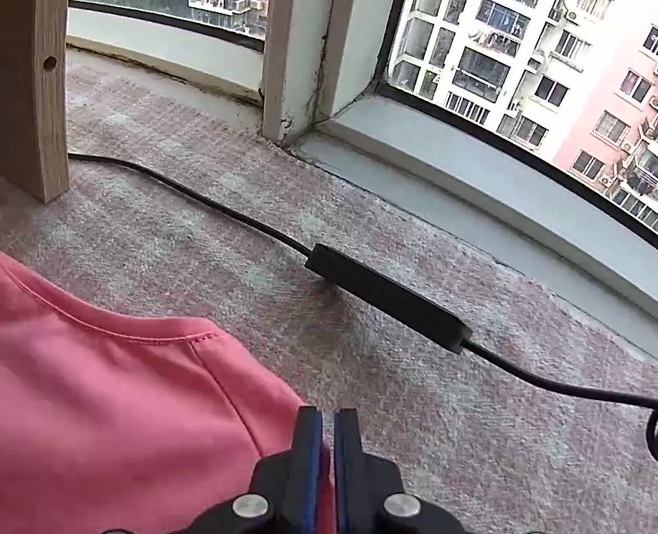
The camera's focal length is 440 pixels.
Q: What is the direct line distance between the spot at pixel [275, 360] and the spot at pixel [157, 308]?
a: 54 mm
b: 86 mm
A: a: 54 mm
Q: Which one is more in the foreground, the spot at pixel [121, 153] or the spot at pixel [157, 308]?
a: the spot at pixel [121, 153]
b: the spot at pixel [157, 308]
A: b: the spot at pixel [157, 308]
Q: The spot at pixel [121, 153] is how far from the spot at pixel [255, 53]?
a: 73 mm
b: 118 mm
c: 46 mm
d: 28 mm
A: b: 118 mm
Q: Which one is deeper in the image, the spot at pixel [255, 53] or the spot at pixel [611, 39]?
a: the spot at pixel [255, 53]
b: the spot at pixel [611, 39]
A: a: the spot at pixel [255, 53]
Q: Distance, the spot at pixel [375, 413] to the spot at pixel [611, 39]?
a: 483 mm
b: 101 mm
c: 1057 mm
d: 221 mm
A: d: 221 mm
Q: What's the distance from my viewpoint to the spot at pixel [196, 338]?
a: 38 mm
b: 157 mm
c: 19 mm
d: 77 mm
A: b: 157 mm
